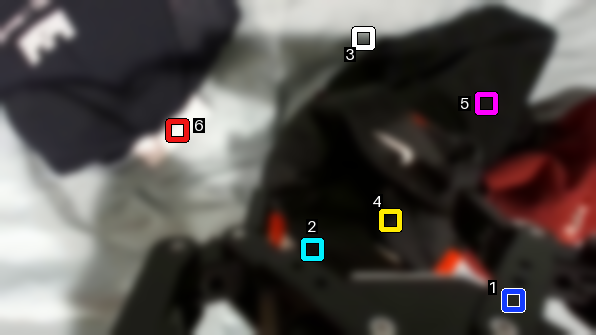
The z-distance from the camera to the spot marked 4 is 21.9 cm.
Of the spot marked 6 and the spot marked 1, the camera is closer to the spot marked 1.
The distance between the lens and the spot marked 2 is 21.6 cm.
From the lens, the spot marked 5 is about 28.2 cm away.
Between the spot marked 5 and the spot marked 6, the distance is 27.4 cm.
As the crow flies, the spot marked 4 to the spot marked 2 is 5.3 cm.
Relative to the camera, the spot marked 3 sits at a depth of 31.3 cm.
